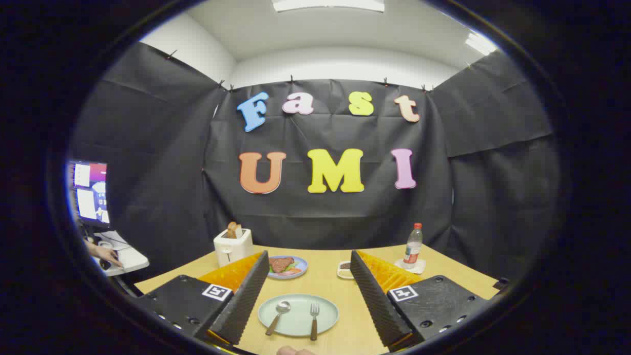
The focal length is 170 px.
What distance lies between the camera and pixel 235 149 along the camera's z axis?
3.320ft

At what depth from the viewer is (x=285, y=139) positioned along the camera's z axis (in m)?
1.050

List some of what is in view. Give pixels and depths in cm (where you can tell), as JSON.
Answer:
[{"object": "plate", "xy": [327, 316]}, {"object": "table", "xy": [326, 261], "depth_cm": 67.1}]

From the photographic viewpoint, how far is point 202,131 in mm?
879

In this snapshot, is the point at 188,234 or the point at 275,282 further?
the point at 188,234

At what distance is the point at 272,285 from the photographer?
1.432 ft

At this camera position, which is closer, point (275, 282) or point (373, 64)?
point (275, 282)

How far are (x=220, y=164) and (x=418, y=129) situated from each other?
142.9cm

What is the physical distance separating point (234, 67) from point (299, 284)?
1.967 m

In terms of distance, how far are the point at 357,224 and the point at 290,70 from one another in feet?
4.899

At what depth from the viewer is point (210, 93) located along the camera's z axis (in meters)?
0.880

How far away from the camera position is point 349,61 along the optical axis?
1.145 meters

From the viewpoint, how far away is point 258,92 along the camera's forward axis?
107.4 centimetres

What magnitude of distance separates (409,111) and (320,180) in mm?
944

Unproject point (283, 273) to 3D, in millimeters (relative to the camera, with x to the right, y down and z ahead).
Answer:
(-124, 419, 520)

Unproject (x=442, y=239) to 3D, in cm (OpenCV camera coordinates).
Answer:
(92.2, 50.3, 83.8)

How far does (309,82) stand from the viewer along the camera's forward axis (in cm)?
110.1

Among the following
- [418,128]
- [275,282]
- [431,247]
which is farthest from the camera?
[418,128]
